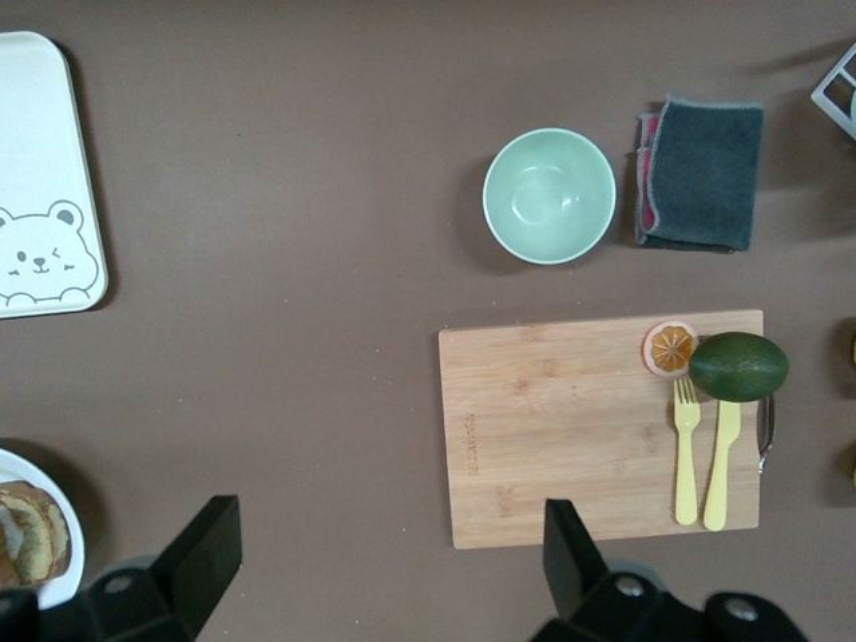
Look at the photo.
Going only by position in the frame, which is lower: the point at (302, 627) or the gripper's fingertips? the point at (302, 627)
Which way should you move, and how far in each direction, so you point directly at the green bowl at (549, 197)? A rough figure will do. right: 5 inches, up: 6 inches
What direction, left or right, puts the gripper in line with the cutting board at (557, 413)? right
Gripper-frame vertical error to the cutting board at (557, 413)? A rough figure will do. down: 3 inches
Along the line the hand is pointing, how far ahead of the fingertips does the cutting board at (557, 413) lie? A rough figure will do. approx. 14 inches
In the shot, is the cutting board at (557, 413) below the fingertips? no
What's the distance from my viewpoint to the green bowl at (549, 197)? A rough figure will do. approx. 20 inches
